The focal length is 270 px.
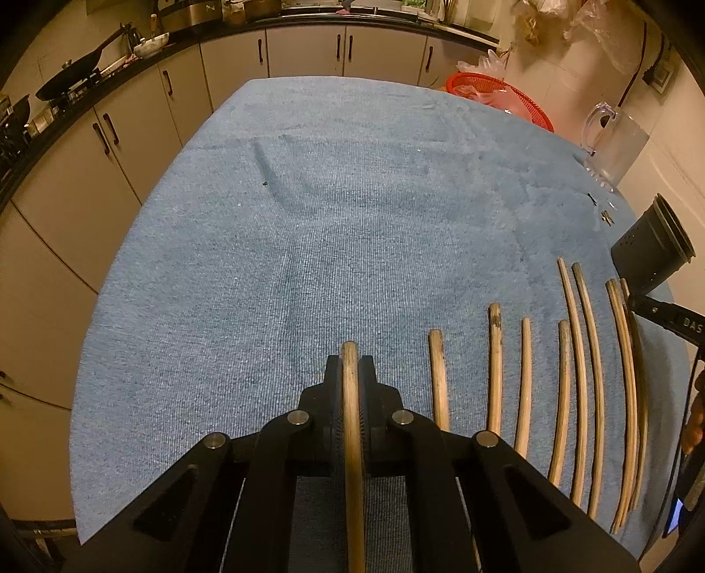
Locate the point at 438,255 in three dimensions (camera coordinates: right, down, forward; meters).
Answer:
(0.056, -0.024, 0.165)

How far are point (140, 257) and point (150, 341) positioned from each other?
6.6 cm

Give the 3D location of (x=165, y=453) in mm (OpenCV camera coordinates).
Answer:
(-94, 81, 95)

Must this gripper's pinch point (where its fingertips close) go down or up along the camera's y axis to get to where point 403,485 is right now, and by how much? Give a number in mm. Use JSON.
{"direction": "down", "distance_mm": 54}

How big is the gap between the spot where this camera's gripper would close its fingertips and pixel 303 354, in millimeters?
24

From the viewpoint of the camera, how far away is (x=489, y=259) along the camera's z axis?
0.551 feet

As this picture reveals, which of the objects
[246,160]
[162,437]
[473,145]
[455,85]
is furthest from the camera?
[455,85]

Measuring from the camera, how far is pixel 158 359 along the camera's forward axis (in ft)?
0.39

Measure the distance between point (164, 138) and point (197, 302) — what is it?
3.760 feet

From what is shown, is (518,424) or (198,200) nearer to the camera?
(518,424)

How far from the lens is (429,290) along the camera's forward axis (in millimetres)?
152

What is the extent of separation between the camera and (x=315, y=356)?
0.423ft

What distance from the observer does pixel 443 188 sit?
0.20 m

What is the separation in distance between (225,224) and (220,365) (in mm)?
94

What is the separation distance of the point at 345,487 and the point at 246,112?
35.4cm

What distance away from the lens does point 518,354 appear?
13.7cm

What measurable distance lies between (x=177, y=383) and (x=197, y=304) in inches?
1.81

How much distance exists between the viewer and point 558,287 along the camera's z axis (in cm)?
16.4

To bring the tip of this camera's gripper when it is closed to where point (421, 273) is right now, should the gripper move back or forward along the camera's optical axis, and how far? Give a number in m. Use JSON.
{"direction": "forward", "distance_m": 0.027}

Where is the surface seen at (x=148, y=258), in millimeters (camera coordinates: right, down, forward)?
(-139, -24, 146)

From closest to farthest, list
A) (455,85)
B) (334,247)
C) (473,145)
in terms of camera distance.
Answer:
(334,247) < (473,145) < (455,85)

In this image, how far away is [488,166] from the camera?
0.23m

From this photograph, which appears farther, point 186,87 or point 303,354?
point 186,87

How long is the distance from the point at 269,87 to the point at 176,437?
420 millimetres

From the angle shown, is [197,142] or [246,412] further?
[197,142]

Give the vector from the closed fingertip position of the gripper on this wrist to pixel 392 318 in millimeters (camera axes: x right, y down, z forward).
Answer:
(22, -21, 11)

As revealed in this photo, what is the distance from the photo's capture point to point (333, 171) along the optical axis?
0.20 m
